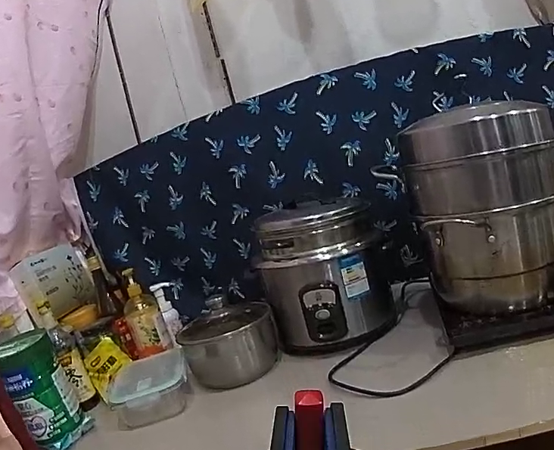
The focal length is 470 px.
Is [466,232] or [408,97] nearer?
[466,232]

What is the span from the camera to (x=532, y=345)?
63.4 cm

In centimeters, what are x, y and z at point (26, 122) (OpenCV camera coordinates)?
(-58.9, -26.2, 98.1)

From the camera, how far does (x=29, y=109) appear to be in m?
0.98

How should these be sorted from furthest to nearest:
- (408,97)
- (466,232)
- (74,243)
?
(74,243), (408,97), (466,232)

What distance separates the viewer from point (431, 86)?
0.97 metres

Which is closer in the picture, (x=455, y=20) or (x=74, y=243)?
(x=455, y=20)

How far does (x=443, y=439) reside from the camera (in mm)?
488

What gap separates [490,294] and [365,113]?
51.0cm

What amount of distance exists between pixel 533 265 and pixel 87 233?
1.09m

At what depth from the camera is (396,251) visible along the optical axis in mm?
1081

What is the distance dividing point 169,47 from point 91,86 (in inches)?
9.81

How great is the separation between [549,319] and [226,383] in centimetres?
57.1

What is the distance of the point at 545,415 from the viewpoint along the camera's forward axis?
0.46m

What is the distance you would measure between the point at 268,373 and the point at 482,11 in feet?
3.31

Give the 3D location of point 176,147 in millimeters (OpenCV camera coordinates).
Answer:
(-245, -195, 1127)

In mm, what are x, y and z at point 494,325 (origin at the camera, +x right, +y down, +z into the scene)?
(338, 148, 662)

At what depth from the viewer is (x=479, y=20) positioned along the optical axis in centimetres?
103.8

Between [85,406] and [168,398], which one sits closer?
[168,398]

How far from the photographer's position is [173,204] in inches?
45.88

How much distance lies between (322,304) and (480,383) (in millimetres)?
311

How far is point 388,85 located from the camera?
0.99m

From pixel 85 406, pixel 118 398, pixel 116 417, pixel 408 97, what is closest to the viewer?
pixel 118 398
